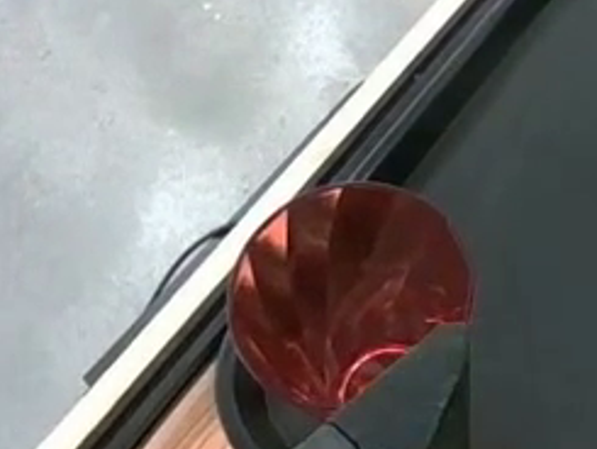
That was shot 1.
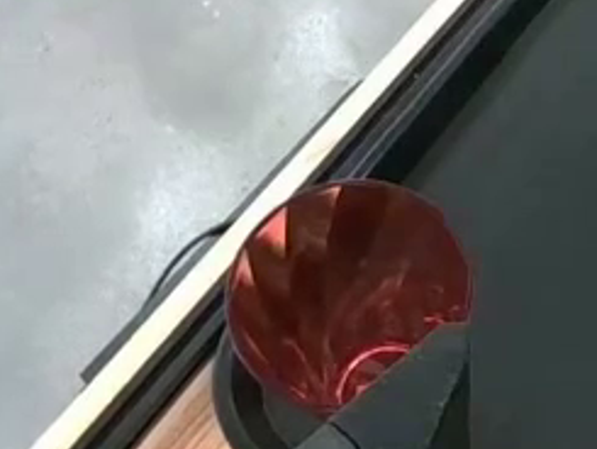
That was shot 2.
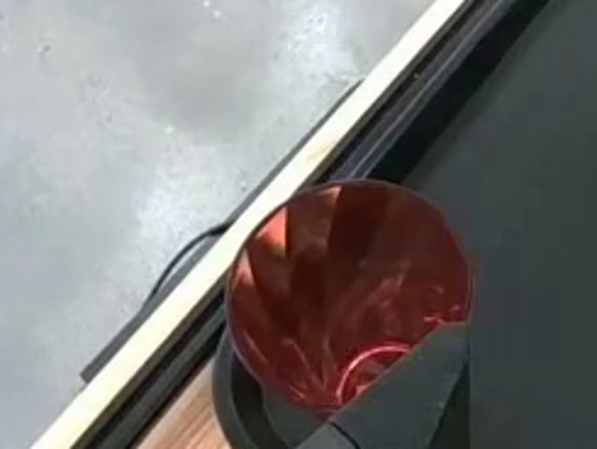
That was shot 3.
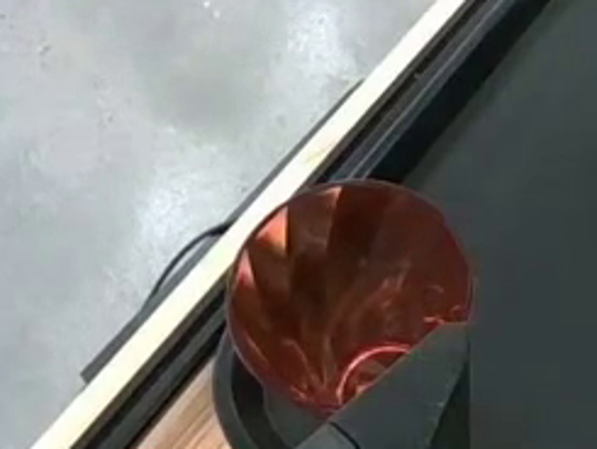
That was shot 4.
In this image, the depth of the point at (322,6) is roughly 68.3 in.
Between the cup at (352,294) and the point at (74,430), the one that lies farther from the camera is the point at (74,430).
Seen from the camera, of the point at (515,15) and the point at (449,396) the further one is the point at (515,15).
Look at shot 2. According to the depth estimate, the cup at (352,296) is 14.1 in from the camera.
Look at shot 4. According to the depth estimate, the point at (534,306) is 17.0 in from the camera.
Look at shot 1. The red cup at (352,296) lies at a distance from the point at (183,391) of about 5.4 in.
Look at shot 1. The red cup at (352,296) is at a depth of 13.8 in.
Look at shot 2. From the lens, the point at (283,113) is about 63.6 in away.
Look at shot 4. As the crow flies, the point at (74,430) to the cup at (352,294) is 6.9 in.
